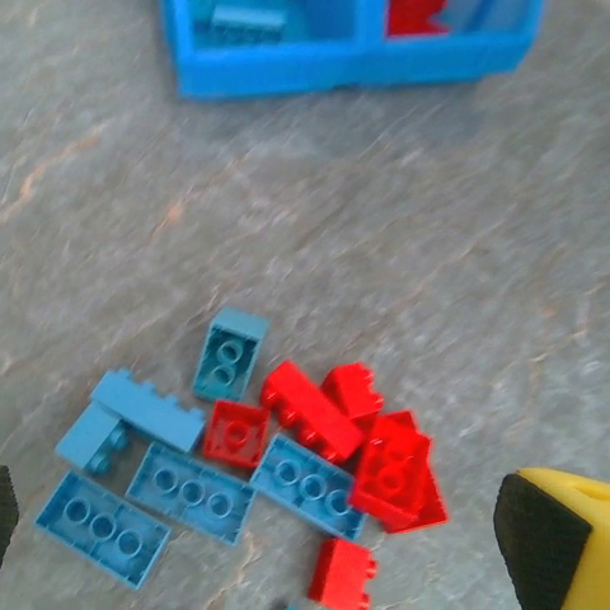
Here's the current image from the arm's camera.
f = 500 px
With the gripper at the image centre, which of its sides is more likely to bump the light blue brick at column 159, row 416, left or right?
Left

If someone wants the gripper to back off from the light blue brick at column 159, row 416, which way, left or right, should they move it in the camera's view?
Right

